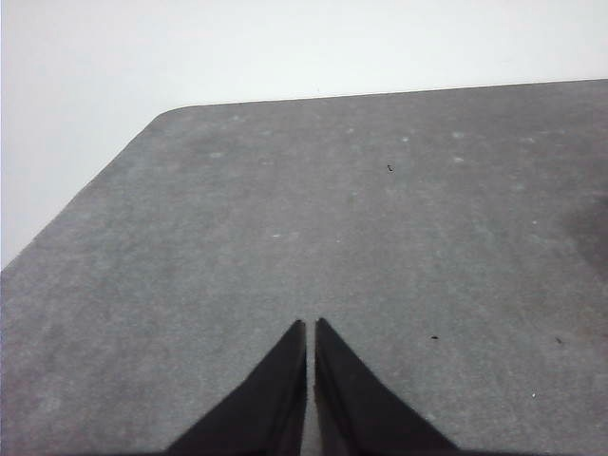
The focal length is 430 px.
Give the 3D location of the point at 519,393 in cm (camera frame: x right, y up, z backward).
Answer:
(11.1, -8.8, -23.2)

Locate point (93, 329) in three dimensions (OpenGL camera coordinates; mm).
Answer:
(-151, -70, -300)

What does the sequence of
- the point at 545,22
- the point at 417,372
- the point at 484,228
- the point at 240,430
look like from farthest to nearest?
the point at 545,22
the point at 484,228
the point at 417,372
the point at 240,430

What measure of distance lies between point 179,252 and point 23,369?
13.7 centimetres

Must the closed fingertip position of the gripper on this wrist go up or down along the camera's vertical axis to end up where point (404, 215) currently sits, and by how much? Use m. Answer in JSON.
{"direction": "up", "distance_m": 0.042}

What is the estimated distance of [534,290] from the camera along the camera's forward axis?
0.971ft

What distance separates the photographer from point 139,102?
2.350 ft

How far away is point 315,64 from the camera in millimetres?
690

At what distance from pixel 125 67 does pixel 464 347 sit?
66.4cm

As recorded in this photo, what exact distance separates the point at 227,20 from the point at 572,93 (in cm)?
52.4

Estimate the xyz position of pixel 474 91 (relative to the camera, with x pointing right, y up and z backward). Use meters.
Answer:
(0.256, 0.215, -0.680)

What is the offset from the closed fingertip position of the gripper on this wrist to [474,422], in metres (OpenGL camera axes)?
(0.082, -0.069, -0.097)

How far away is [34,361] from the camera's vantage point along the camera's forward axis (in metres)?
0.280

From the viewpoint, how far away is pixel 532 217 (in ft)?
1.223

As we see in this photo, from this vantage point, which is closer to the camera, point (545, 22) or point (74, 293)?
point (74, 293)

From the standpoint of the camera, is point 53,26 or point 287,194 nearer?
point 287,194

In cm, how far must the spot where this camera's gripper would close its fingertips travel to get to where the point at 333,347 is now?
2.2

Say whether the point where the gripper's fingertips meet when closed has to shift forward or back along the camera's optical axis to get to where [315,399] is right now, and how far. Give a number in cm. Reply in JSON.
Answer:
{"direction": "forward", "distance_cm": 11.3}

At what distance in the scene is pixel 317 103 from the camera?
2.288 ft

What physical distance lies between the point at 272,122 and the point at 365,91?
179mm

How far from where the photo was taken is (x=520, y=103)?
0.620 metres

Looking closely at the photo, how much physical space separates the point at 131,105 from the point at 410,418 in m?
0.755

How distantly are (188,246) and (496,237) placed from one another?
259mm

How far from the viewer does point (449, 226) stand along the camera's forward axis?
0.370m

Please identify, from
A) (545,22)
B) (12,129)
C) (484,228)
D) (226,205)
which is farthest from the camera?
(12,129)

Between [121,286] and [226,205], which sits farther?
[226,205]

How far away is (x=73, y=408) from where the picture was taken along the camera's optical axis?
24.7 cm
